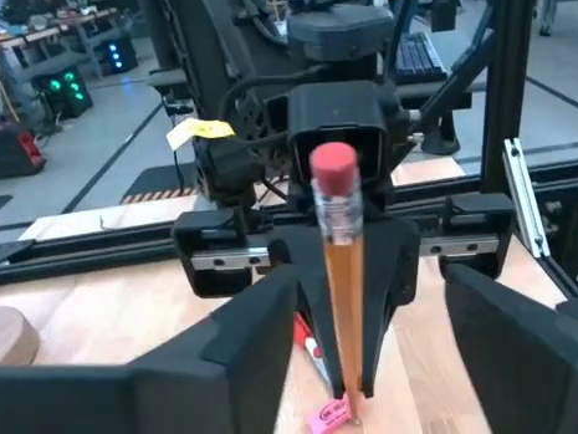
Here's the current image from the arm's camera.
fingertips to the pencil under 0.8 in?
No
